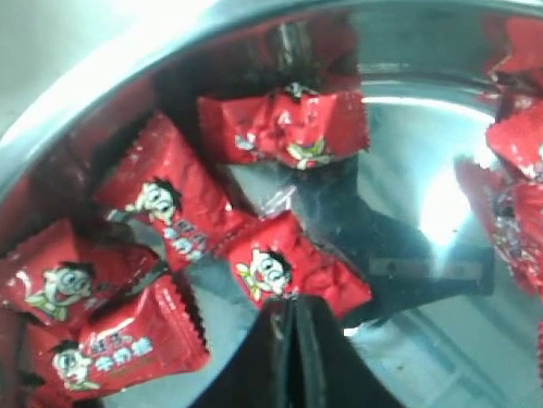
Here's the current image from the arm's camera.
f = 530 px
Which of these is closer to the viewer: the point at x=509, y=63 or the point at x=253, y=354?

The point at x=253, y=354

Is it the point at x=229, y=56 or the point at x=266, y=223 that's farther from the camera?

The point at x=266, y=223

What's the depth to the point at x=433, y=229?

14.5 cm

